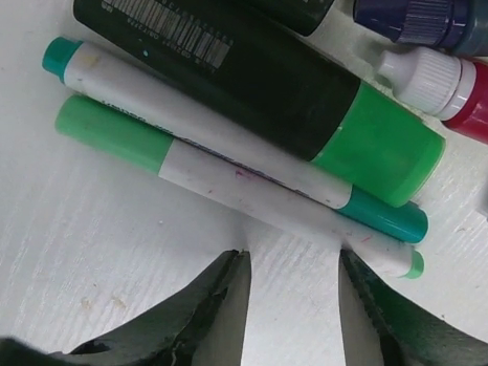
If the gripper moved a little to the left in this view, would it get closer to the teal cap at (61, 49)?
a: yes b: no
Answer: a
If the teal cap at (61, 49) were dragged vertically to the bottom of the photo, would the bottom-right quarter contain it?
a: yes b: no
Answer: b
